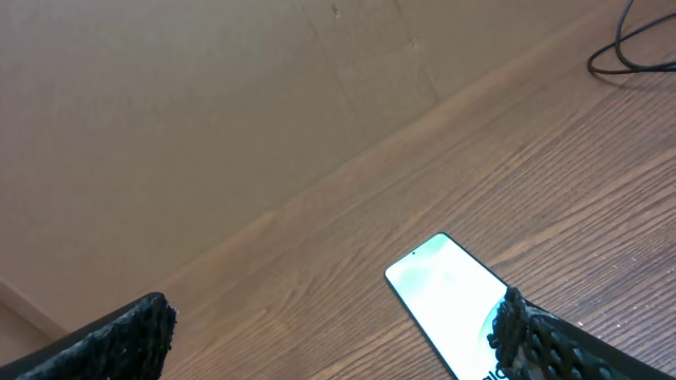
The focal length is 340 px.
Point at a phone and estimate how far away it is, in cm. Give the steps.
Position in the image: (449, 289)
Edge pixels: (427, 336), (504, 282)
Span in the image = sqrt((504 - 427)**2 + (336 - 282)**2) = 94 px
True span ~ 7.4 cm
Distance from the camera = focal length * true span / span in the image = 340 * 7.4 / 94 = 26.8 cm
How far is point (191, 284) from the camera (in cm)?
56.1
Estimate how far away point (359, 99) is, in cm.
60.8
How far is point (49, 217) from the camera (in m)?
0.56
